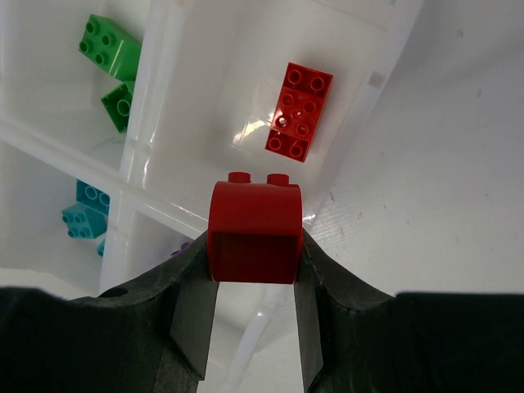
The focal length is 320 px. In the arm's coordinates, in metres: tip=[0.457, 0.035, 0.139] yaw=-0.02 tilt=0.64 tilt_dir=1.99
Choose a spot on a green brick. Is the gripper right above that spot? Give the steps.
Green brick: at (108, 45)
Going straight down, the gripper lands at: (308, 176)
Gap right in the picture ≈ -0.155 m
Gap up in the picture ≈ 0.099 m
Picture right, in the arm's axes = (cos(yaw), sin(yaw)) = (cos(-0.02), sin(-0.02)) = (1.000, -0.020)
Picture up, in the arm's axes = (-sin(yaw), cos(yaw)) = (0.020, 1.000)
Move = gap right · picture right + gap up · picture up = -0.155 · (1.000, -0.020) + 0.099 · (0.020, 1.000) = (-0.153, 0.102) m
Target = tip + move = (0.457, 0.035) + (-0.153, 0.102) = (0.304, 0.137) m
Distance to move = √((-0.153)² + 0.102²) = 0.184 m
Lined up (within 0.02 m)? 0.184 ≥ 0.02, so no
